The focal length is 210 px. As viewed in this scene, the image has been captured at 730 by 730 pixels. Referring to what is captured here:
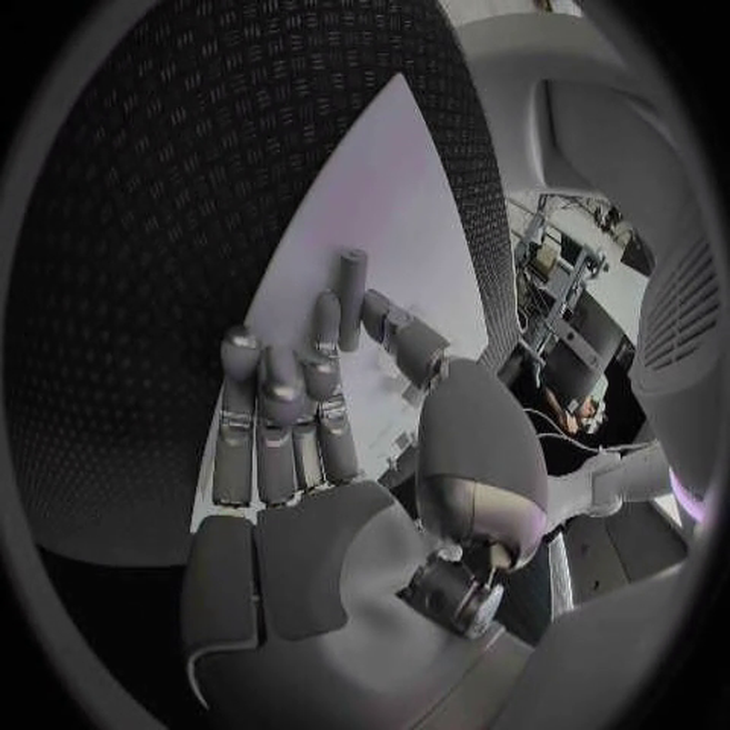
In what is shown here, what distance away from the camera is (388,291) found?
0.458 feet

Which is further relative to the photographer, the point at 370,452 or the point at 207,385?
the point at 370,452

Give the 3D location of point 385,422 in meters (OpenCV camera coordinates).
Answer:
(0.033, 0.061, 0.263)

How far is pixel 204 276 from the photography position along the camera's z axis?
2.99 inches

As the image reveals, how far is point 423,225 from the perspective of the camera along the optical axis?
0.403 ft

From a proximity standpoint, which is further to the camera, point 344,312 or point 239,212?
point 344,312

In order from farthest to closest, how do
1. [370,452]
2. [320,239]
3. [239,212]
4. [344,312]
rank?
[370,452] > [344,312] > [320,239] > [239,212]

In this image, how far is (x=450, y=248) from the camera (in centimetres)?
14.9

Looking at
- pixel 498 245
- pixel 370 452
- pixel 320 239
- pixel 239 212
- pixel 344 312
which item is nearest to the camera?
pixel 239 212

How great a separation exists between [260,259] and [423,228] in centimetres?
10.4

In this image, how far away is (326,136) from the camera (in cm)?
7.0

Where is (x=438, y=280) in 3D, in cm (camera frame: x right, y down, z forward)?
(6.7, -5.8, 16.2)

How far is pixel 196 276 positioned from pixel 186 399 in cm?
6.7

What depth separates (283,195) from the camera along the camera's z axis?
0.252ft

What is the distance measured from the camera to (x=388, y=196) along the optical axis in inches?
3.92

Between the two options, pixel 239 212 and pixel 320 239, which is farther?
pixel 320 239

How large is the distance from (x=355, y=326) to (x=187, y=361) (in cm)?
10.4

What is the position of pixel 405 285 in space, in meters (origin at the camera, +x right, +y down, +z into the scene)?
(0.033, -0.047, 0.145)

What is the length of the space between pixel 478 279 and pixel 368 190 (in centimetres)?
17.4

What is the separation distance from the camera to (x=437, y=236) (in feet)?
0.440

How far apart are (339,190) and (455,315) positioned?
171 millimetres

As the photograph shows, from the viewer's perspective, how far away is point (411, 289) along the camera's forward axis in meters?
0.151
